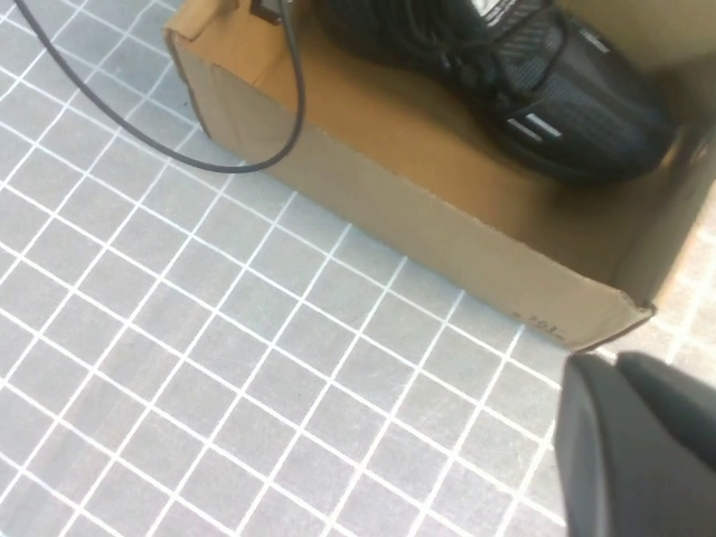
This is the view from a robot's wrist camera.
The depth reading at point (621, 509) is 7 cm.
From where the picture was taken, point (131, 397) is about 47 cm away.
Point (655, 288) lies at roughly 36 cm from the camera.
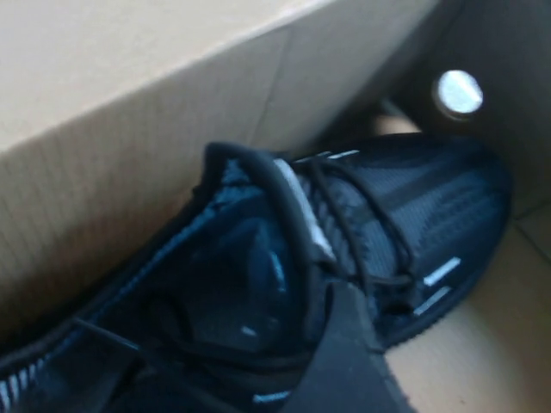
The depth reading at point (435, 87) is 30 cm.
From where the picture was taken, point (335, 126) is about 29 cm away.
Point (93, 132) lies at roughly 14 cm from the camera.
